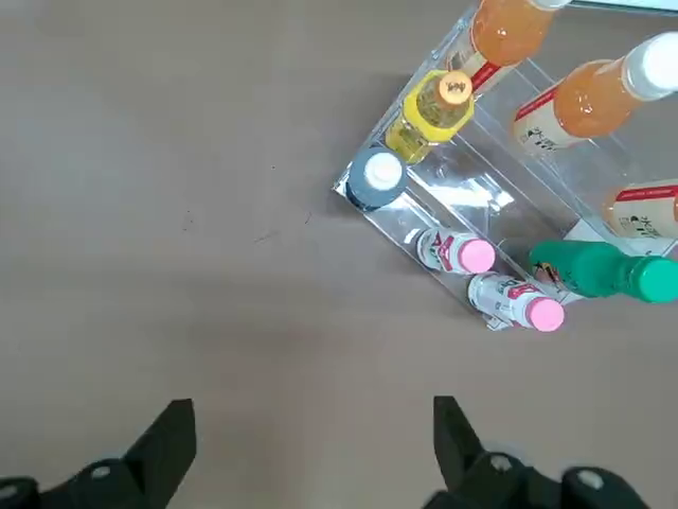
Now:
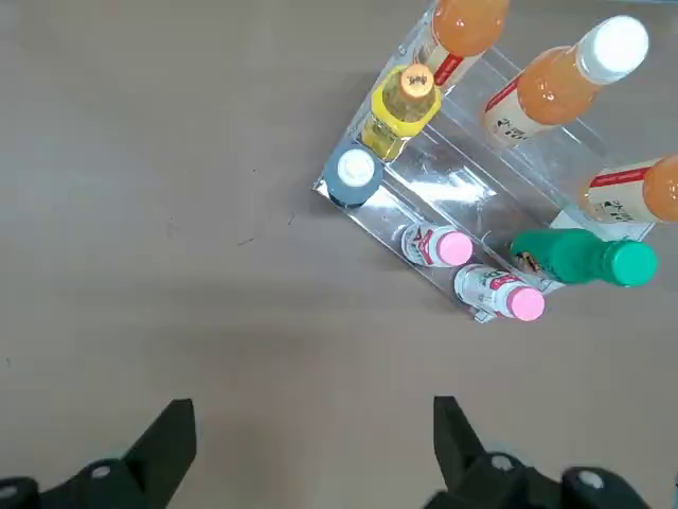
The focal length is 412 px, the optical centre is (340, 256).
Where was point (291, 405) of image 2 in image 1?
[300, 404]
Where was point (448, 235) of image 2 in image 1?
[470, 243]
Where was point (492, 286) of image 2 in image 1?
[509, 295]
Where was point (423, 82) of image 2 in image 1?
[461, 89]
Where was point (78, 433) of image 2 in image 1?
[86, 422]
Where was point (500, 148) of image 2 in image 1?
[527, 158]
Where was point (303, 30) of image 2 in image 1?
[329, 29]
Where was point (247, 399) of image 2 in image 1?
[256, 396]
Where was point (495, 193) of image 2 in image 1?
[515, 201]
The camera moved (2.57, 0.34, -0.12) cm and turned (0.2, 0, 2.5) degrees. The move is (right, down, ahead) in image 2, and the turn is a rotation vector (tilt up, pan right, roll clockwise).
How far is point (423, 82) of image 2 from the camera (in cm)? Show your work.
Match in image 1: (461, 89)
Lens distortion: small
Corrected for the turn = (461, 89) rotated by (-0.2, 0, -2.5) degrees = (453, 86)
Parallax in x = 453 - 423 = 30 px
Pixels from centre = 453 - 340 = 113 px
Depth = (focal length * move right - pixels from centre * move ahead) / parallax = (412 * 2.57 - 113 * (-0.12)) / 30 = (1058.84 - (-13.56)) / 30 = 1072.4 / 30 = 35.7 cm
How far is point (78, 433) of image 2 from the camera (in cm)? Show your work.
Match in image 1: (86, 422)
Lens distortion: small
Corrected for the turn = (86, 422) rotated by (-0.2, 0, -2.5) degrees = (93, 435)
Parallax in x = 93 - 78 = 15 px
Pixels from centre = 93 - 340 = -247 px
Depth = (focal length * move right - pixels from centre * move ahead) / parallax = (412 * 2.57 - (-247) * (-0.12)) / 15 = (1058.84 - 29.64) / 15 = 1029.2 / 15 = 68.6 cm
